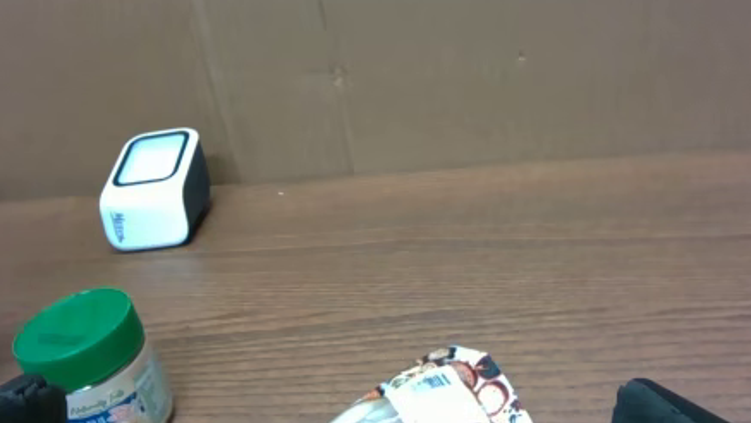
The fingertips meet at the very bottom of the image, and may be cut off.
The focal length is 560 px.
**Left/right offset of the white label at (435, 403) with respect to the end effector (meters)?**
0.043 to the right

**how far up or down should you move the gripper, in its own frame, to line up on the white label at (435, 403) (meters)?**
0.140 down

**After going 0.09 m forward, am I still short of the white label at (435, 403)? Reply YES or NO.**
YES

